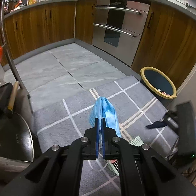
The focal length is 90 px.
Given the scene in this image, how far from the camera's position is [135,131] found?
28.4 centimetres

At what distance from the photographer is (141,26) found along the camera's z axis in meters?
0.47

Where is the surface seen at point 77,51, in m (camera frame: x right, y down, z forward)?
(-0.268, -0.617, 1.095)

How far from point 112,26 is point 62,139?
0.91m

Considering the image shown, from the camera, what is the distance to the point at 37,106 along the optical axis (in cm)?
54.9

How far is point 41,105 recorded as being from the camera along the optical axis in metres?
0.56

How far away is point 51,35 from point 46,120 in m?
1.25

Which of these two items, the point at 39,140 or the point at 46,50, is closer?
the point at 39,140

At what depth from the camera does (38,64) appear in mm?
858

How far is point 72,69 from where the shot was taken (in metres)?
0.83

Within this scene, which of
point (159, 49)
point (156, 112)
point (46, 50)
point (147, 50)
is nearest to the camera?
point (156, 112)

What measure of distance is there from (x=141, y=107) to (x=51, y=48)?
1.39 metres

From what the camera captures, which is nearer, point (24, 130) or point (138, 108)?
point (24, 130)

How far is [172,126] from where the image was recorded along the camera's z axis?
14.8cm

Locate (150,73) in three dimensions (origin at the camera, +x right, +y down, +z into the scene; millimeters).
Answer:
(352, -164, 536)

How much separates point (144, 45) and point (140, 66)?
0.603ft

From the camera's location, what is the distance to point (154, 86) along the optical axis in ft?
1.93

